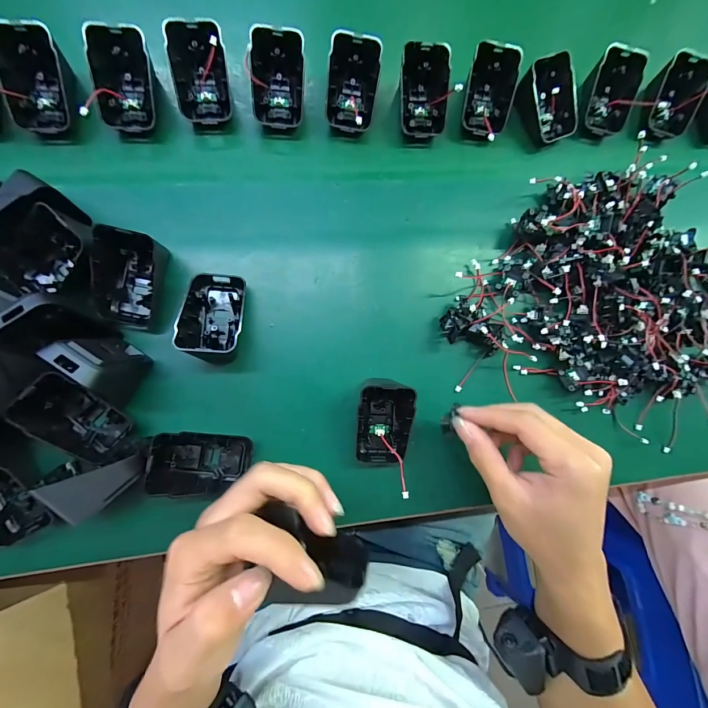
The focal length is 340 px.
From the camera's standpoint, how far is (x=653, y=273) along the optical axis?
31.3 cm

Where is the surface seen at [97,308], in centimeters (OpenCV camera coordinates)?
(-19.3, -3.4, 25.6)

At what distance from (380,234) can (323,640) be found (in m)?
0.365

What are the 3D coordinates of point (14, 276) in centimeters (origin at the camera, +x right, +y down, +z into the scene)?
(-25.2, -5.7, 25.2)

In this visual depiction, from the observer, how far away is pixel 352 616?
0.334 meters

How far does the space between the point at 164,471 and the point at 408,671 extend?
0.261 m

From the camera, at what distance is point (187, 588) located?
6.79 inches

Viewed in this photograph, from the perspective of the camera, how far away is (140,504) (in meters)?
0.275

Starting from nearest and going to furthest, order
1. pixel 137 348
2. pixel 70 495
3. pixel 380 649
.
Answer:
1. pixel 70 495
2. pixel 137 348
3. pixel 380 649

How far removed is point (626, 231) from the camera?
303mm

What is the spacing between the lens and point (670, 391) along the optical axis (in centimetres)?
31.3

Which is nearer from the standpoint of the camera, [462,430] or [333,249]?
[462,430]

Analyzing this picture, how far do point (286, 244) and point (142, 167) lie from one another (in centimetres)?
13.9

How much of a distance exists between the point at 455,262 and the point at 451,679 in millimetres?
361

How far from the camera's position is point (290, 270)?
28.9cm

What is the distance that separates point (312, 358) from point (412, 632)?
289 millimetres

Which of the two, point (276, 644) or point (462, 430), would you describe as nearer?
point (462, 430)

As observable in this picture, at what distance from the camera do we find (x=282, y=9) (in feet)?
1.731

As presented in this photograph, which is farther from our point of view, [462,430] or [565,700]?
[565,700]

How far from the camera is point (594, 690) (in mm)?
246

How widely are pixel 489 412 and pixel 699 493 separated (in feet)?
1.319

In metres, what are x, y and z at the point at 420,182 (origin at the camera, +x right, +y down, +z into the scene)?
(0.062, -0.162, 0.320)

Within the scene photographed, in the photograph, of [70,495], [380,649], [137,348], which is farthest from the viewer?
[380,649]
